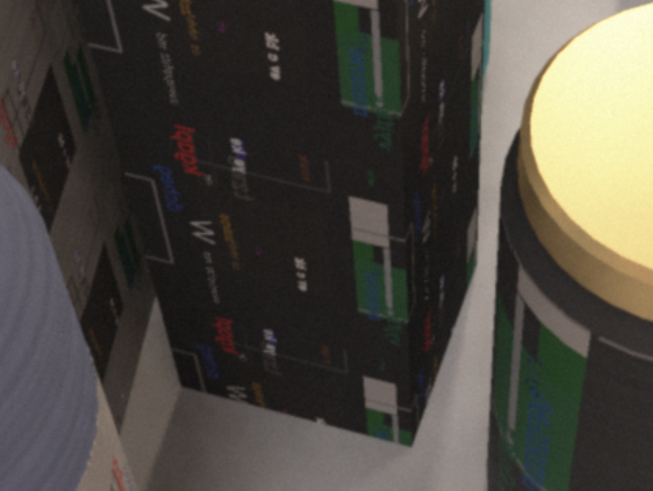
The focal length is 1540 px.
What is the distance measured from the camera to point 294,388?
1.385 ft

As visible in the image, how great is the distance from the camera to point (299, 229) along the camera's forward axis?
0.361 m

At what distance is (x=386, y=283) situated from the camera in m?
0.367

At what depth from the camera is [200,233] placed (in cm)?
37.7

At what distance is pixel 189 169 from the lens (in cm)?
35.7

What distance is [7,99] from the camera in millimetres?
327
